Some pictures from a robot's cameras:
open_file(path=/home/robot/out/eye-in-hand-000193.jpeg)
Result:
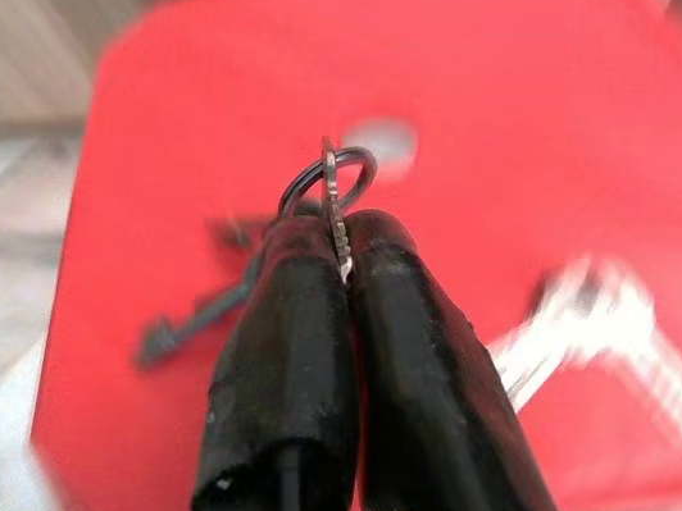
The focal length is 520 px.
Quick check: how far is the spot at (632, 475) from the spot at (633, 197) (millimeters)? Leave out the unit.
88

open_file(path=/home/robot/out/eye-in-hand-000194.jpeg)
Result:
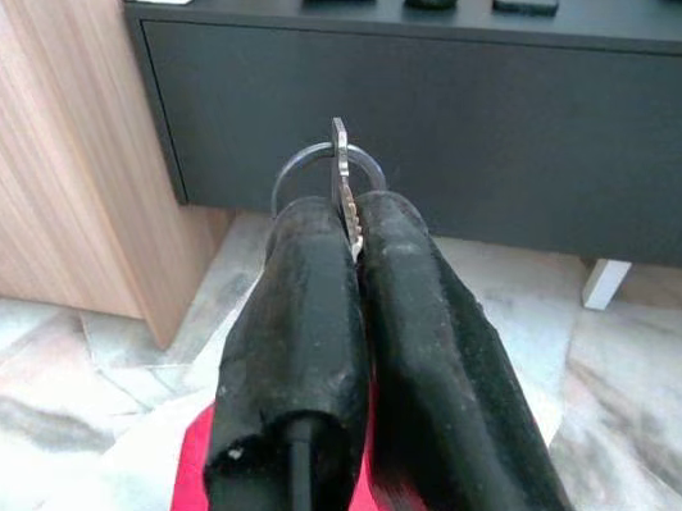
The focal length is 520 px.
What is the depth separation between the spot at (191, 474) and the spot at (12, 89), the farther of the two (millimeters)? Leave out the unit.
190

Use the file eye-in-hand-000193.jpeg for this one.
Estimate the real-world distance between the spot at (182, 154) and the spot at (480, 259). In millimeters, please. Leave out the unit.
128

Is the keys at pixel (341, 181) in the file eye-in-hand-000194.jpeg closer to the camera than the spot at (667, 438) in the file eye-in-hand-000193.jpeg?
Yes

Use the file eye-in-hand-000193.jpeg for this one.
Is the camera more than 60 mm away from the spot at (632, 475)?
Yes

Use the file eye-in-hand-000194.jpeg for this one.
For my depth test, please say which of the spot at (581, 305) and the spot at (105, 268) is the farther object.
spot at (581, 305)

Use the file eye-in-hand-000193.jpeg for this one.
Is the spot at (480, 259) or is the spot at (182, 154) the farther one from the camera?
spot at (182, 154)

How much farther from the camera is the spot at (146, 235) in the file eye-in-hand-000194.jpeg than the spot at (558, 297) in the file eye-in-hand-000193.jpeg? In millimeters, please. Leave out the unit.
631

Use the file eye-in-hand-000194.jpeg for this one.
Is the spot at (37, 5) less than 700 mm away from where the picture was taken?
Yes

